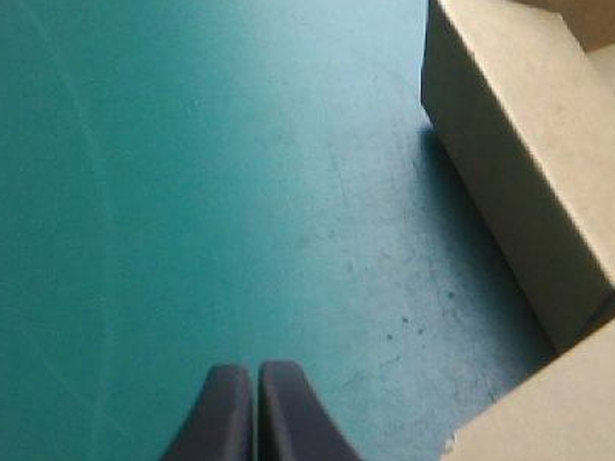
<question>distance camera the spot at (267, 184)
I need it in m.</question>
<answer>Roughly 0.481 m.</answer>
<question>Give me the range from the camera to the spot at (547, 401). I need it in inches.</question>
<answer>Roughly 12.0 in.</answer>
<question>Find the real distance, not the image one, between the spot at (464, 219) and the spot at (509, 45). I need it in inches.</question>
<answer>Roughly 4.1 in.</answer>
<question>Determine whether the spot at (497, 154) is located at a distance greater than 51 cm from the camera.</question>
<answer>No.</answer>
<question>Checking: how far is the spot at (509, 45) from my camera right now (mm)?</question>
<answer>Roughly 401 mm.</answer>
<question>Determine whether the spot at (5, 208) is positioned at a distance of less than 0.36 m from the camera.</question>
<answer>No.</answer>
